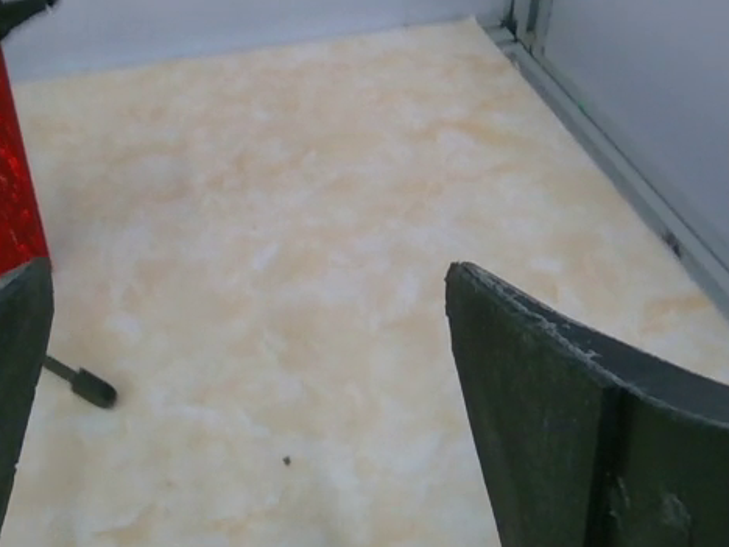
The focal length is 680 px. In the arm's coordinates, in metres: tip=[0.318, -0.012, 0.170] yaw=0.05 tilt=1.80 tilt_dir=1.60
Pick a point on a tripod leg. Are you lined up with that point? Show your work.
Tripod leg: pixel (89, 385)
Where the gripper would land if lowered straight down: below the image
Gap right in the image ≈ -0.092 m
Gap up in the image ≈ 0.090 m
Image right, in the arm's axes = (cos(yaw), sin(yaw)) = (cos(0.05), sin(0.05)) = (0.999, 0.050)
Image up, in the arm's axes = (-sin(yaw), cos(yaw)) = (-0.050, 0.999)
Move = gap right · image right + gap up · image up = -0.092 · (0.999, 0.050) + 0.090 · (-0.050, 0.999) = (-0.096, 0.085) m
Target = tip + move = (0.318, -0.012) + (-0.096, 0.085) = (0.222, 0.073) m
Distance to move = √((-0.096)² + 0.085²) = 0.128 m
Lined up (within 0.02 m)? 0.128 ≥ 0.02, so no
